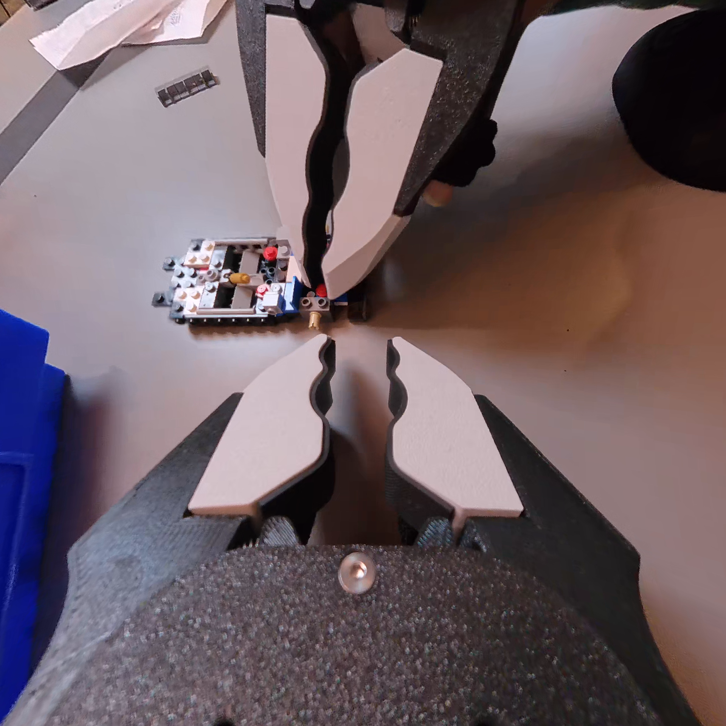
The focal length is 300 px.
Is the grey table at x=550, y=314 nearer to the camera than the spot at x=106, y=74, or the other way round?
the grey table at x=550, y=314

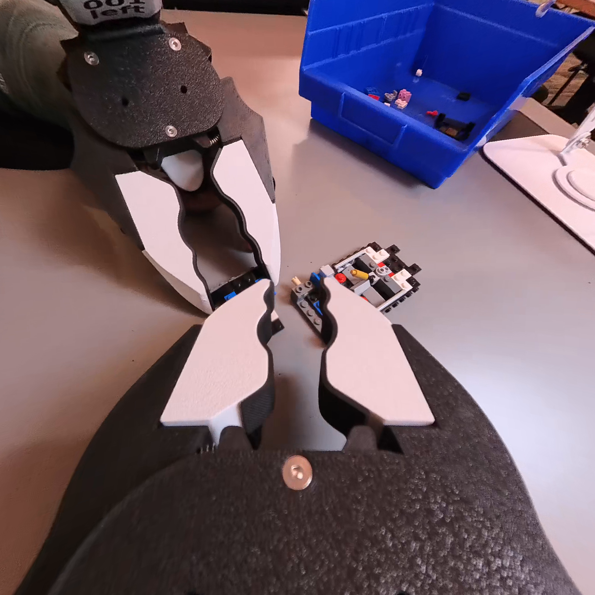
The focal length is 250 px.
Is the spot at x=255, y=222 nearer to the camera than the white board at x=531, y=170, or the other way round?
the spot at x=255, y=222

